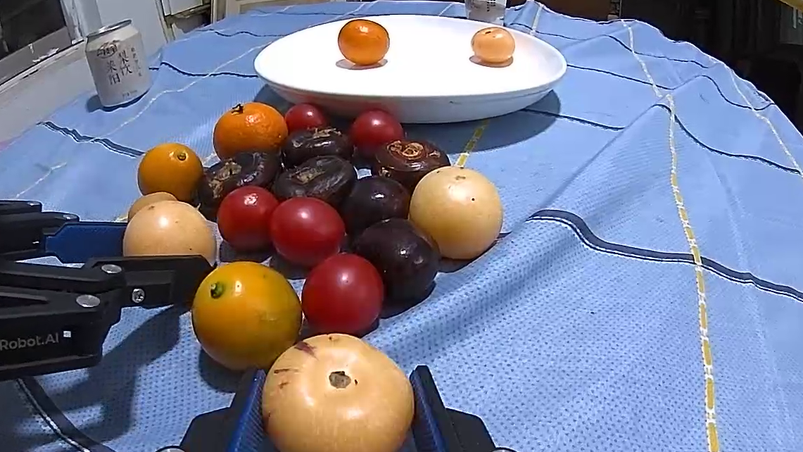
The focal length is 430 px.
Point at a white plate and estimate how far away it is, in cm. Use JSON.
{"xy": [428, 79], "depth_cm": 33.1}
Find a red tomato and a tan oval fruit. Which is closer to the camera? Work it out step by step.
Red tomato: pixel (342, 295), depth ~ 14.3 cm
Tan oval fruit: pixel (338, 403), depth ~ 10.1 cm
Depths: 10.1 < 14.3
Closer to the camera: tan oval fruit
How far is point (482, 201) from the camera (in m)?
0.167
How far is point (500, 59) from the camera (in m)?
0.344
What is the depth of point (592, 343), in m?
0.141
